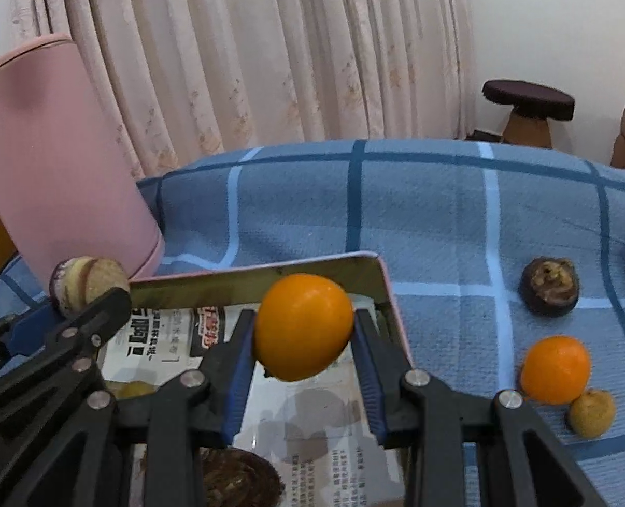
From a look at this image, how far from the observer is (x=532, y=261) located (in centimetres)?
17.3

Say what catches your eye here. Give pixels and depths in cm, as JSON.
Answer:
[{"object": "tray", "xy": [260, 281], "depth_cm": 18.1}, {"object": "dark brown fruit", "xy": [239, 486], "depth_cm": 9.9}, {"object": "dark mangosteen", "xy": [549, 286], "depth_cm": 15.3}]

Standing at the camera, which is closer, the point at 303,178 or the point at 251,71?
the point at 303,178

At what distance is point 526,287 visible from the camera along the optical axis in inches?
6.61

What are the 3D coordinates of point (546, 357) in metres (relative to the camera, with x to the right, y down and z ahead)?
(0.113, 0.052, 0.117)

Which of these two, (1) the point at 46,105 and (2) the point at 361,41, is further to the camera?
(2) the point at 361,41

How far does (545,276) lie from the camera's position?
0.157 meters

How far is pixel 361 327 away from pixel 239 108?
0.991m

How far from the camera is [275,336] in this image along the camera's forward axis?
3.99 inches

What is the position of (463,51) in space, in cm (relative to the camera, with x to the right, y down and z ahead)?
(104.3, -135.7, 166.1)

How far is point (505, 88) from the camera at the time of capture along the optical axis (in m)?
1.407

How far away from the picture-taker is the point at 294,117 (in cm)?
106.6

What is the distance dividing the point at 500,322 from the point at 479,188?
0.097 m

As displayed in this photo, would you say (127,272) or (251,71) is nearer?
(127,272)

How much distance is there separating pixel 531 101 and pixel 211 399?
194.9 cm

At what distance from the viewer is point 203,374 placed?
3.08 inches

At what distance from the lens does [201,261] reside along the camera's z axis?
0.852ft

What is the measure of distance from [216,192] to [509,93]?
1.821m
